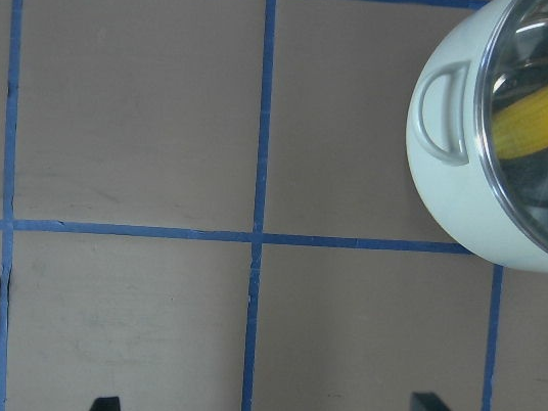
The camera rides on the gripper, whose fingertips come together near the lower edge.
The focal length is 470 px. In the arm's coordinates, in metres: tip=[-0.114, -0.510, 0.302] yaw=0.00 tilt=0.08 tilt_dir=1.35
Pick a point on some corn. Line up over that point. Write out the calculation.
Corn: at (520, 127)
Going straight down, the gripper lands at: (232, 285)
Offset right in the image ≈ 0.234 m
Offset up in the image ≈ 0.138 m
Image right, in the arm's axes = (cos(yaw), sin(yaw)) = (cos(0.00), sin(0.00)) = (1.000, 0.000)
Image up, in the arm's axes = (-sin(yaw), cos(yaw)) = (0.000, 1.000)
Move = offset right × image right + offset up × image up = 0.234 × (1.000, 0.000) + 0.138 × (0.000, 1.000) = (0.234, 0.138) m
New position = tip + move = (-0.114, -0.510) + (0.234, 0.138) = (0.120, -0.372) m
Distance to move = √(0.234² + 0.138²) = 0.272 m
Lined up already (within 0.02 m)? 0.272 ≥ 0.02, so no
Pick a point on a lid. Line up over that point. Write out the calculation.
Lid: at (524, 146)
Going straight down, the gripper lands at: (232, 285)
Offset right in the image ≈ 0.238 m
Offset up in the image ≈ 0.122 m
Image right, in the arm's axes = (cos(yaw), sin(yaw)) = (cos(0.00), sin(0.00)) = (1.000, 0.000)
Image up, in the arm's axes = (-sin(yaw), cos(yaw)) = (0.000, 1.000)
Move = offset right × image right + offset up × image up = 0.238 × (1.000, 0.000) + 0.122 × (0.000, 1.000) = (0.238, 0.122) m
New position = tip + move = (-0.114, -0.510) + (0.238, 0.122) = (0.124, -0.388) m
Distance to move = √(0.238² + 0.122²) = 0.267 m
Lined up already (within 0.02 m)? 0.267 ≥ 0.02, so no
